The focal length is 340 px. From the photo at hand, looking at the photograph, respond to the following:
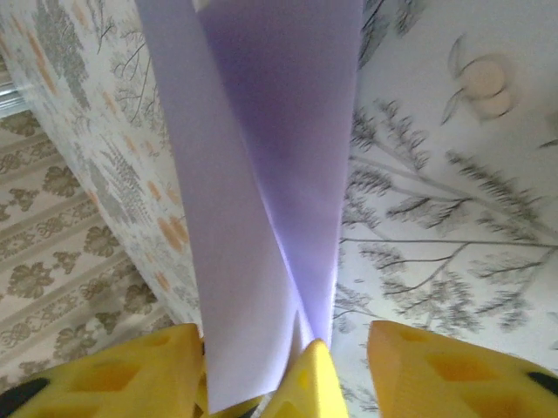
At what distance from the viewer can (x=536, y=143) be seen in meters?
0.072

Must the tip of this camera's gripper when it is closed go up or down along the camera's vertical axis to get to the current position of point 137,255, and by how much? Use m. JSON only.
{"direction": "down", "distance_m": 0.042}

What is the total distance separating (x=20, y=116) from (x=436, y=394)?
839mm

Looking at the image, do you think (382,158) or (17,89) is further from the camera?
(17,89)

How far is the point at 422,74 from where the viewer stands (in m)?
0.082

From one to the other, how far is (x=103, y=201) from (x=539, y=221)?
56.4 centimetres

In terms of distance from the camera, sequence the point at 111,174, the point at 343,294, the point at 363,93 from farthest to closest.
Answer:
the point at 111,174 → the point at 343,294 → the point at 363,93

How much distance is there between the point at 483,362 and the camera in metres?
0.067

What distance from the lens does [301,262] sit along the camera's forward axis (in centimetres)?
14.2

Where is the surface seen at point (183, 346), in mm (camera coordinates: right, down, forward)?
(-23, 32, 78)

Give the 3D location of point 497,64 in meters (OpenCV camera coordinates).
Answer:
(0.045, -0.030, 0.070)

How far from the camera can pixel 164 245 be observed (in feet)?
1.224

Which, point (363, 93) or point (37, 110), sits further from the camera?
point (37, 110)

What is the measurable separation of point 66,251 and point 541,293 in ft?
2.458

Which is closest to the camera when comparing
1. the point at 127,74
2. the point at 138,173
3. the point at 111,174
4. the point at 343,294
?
the point at 343,294

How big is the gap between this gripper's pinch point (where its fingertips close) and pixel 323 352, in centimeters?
4.6

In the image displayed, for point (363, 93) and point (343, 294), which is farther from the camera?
point (343, 294)

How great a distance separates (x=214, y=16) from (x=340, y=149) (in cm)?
5.9

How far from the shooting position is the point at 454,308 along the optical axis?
0.113m

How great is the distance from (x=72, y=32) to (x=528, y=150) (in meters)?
0.291

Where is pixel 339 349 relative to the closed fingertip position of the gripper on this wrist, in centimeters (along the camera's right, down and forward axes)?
(3.1, 4.4, 9.7)

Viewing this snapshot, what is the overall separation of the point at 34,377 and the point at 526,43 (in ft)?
0.373

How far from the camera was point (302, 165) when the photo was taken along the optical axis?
11.7 cm

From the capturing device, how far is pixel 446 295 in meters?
0.112

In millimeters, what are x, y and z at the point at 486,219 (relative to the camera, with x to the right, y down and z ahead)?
(54, 3, 89)

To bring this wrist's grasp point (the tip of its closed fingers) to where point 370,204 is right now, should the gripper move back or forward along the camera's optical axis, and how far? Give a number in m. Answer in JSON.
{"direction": "forward", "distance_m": 0.023}

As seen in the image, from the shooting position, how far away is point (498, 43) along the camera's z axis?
2.67 inches
